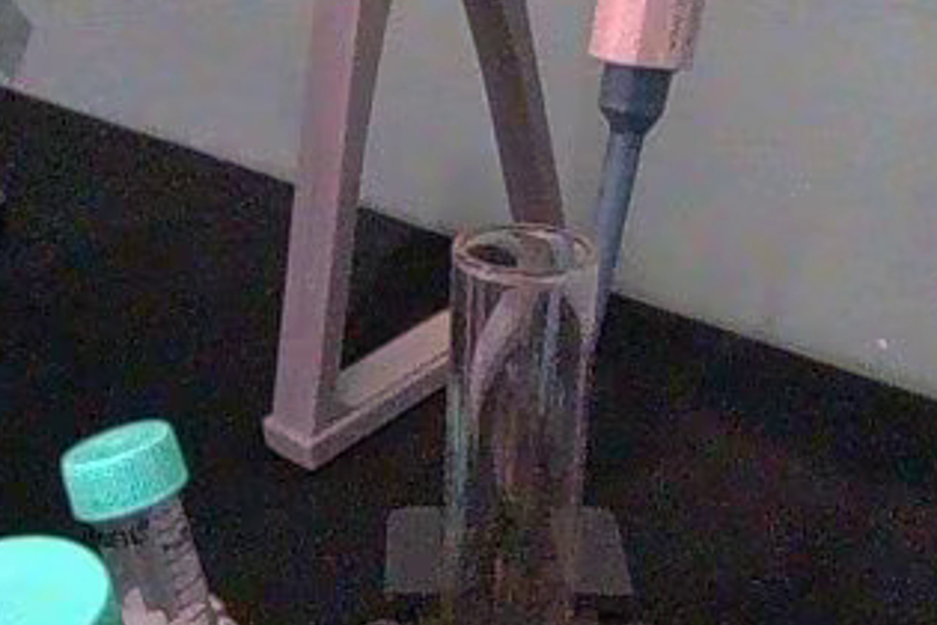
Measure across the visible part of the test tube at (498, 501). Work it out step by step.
True span ≈ 1.5 cm
Edges: (446, 499), (577, 504)
Apparent span = √((577 - 446)² + (504 - 499)²) = 131 px
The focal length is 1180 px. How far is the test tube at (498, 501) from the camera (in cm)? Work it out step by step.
Distance = focal length · true span / apparent span = 1180 · 1.5 / 131 = 13.5 cm
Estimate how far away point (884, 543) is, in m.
0.36
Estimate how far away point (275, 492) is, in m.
0.40
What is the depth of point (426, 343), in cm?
46.8
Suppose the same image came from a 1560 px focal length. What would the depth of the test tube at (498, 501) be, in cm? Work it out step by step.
Distance = focal length · true span / apparent span = 1560 · 1.5 / 131 = 17.9 cm
